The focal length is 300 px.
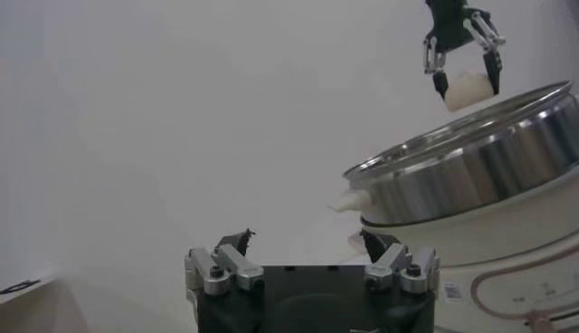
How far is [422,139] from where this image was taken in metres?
0.50

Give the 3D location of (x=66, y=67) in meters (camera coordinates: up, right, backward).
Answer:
(0.220, -0.472, -0.625)

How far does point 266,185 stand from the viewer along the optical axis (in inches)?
27.25

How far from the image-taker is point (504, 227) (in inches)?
10.94

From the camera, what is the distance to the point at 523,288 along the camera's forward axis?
10.79 inches

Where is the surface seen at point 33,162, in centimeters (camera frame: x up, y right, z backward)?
(1.9, -53.3, -61.4)

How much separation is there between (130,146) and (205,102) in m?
0.19

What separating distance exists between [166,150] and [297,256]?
38.3cm

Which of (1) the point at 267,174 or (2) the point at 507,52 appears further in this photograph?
(2) the point at 507,52

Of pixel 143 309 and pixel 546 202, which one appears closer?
pixel 546 202

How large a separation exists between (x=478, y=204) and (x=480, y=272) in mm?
68

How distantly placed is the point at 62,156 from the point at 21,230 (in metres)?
0.17

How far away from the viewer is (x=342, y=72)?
73.2cm

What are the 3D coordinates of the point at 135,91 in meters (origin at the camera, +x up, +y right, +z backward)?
(0.173, -0.336, -0.646)

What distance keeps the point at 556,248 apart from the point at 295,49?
0.61m

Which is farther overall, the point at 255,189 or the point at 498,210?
the point at 255,189

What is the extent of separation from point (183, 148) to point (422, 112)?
617 millimetres

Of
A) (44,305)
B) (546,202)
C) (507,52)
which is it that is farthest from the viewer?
(507,52)

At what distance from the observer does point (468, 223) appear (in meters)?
0.29

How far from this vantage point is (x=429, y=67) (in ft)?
1.62

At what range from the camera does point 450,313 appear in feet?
1.02

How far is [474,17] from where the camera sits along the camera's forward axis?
0.42 meters

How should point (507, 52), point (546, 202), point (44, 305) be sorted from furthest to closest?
1. point (507, 52)
2. point (44, 305)
3. point (546, 202)
